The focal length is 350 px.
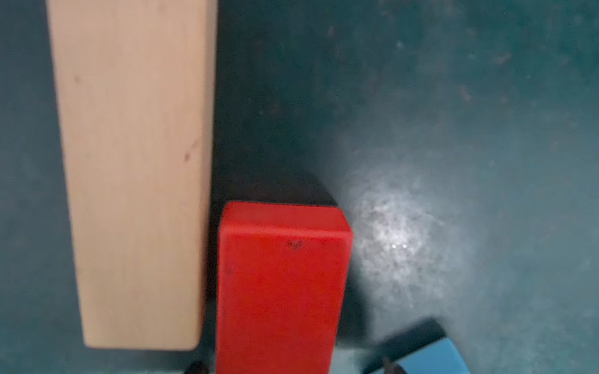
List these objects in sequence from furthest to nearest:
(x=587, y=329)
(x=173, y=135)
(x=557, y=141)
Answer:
(x=587, y=329) → (x=557, y=141) → (x=173, y=135)

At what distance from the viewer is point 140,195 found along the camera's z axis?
0.064 metres

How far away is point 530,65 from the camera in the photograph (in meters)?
0.077

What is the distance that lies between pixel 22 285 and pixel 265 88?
0.239 feet

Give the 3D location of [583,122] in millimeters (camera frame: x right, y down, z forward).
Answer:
(66, -14, 82)

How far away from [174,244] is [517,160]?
0.080m

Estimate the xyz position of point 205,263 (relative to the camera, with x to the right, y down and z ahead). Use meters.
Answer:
(-0.020, 0.015, 0.075)

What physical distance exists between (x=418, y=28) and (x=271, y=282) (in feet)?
0.186

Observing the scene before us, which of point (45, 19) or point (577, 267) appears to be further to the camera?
point (577, 267)

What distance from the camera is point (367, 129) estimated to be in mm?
78

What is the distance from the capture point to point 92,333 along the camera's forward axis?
7.4 centimetres

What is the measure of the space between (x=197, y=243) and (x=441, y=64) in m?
0.061

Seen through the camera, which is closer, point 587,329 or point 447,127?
point 447,127

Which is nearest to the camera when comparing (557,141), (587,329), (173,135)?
(173,135)

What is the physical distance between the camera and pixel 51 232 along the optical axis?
79 millimetres

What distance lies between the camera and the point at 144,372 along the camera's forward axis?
0.095 m

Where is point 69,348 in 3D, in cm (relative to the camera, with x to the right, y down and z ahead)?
(-6.0, 3.9, 9.0)

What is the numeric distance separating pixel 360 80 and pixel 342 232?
0.031 meters

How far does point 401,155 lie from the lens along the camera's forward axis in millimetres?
81

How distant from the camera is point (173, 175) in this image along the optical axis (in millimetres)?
64

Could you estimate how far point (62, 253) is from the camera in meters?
0.081

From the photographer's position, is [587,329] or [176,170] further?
[587,329]

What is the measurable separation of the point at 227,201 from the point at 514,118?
68 mm
